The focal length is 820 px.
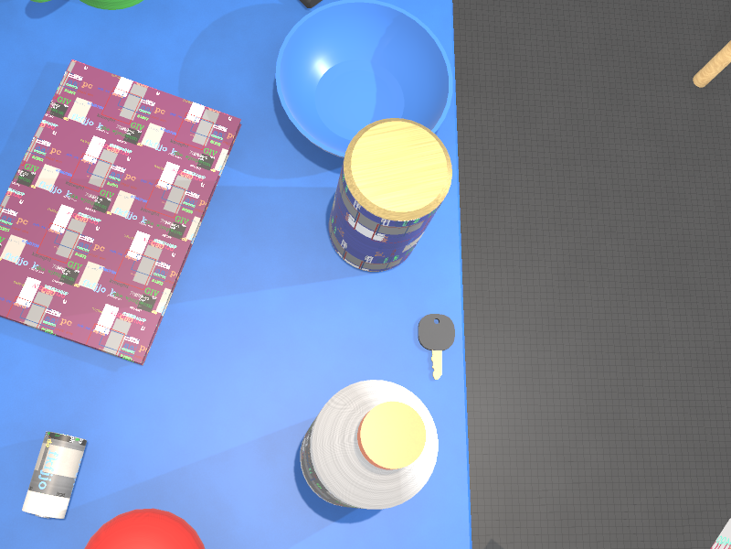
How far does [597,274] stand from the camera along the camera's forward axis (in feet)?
4.68

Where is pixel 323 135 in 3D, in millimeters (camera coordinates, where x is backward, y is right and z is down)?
(-607, -31, -102)

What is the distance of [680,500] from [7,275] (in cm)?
114.8

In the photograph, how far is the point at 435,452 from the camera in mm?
428

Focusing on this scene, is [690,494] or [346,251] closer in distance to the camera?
[346,251]

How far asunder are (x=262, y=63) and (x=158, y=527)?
0.35 metres

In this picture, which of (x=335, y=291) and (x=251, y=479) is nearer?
(x=251, y=479)

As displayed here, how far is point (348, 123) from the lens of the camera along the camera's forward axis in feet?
2.04

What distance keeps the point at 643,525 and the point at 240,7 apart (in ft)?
3.49

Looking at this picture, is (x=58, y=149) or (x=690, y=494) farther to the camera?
(x=690, y=494)

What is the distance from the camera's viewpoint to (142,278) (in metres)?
0.57

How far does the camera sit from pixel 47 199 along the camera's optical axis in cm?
57.2

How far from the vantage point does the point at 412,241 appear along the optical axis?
21.28 inches

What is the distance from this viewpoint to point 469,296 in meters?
1.39

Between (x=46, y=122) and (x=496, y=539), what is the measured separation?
3.201 feet

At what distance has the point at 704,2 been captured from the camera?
160.2 cm

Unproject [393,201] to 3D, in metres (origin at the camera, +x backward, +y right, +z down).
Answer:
(-0.483, 0.016, -0.043)
